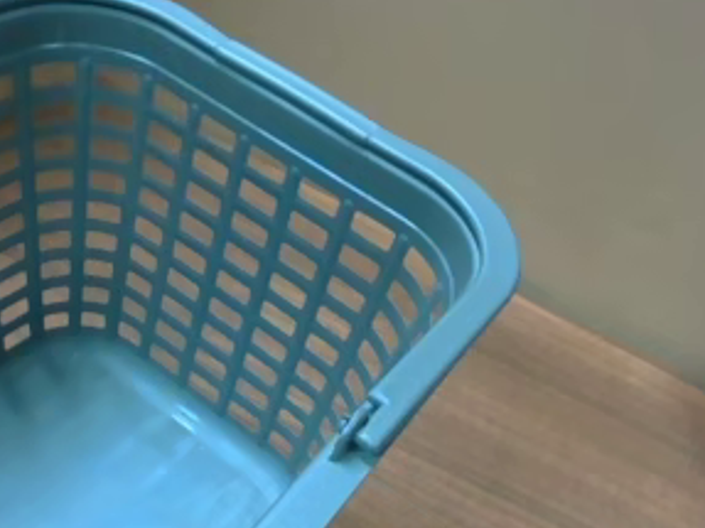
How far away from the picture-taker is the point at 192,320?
51.8 centimetres

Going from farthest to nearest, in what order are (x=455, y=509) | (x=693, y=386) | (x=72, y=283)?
(x=693, y=386) > (x=455, y=509) > (x=72, y=283)

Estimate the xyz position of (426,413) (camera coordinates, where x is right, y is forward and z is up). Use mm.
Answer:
(60, 648, -123)

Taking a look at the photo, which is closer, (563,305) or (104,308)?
(104,308)

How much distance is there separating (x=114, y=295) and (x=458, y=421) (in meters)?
0.290

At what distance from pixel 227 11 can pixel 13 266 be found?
15.22 inches

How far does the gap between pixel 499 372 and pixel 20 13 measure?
0.474 metres

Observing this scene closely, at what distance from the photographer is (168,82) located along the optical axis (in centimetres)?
44.5

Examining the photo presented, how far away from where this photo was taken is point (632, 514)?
2.044 ft

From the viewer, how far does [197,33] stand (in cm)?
43.0

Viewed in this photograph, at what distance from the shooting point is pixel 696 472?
675 mm

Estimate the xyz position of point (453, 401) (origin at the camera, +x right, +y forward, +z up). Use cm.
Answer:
(8.5, 66.4, -11.6)

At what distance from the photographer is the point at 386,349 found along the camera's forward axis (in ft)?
1.411

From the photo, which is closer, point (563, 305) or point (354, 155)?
point (354, 155)

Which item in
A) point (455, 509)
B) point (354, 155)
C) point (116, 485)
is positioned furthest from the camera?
point (455, 509)

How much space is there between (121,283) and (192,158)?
4.83 inches

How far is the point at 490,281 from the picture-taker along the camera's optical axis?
33.6 centimetres

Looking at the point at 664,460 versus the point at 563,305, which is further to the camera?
the point at 563,305

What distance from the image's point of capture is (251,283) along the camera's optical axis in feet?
1.565

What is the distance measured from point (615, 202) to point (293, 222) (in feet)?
1.221

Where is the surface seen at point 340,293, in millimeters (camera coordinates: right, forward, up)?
(-7, 442, -17)

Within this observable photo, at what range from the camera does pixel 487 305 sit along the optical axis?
0.324m

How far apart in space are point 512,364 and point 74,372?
0.375 m
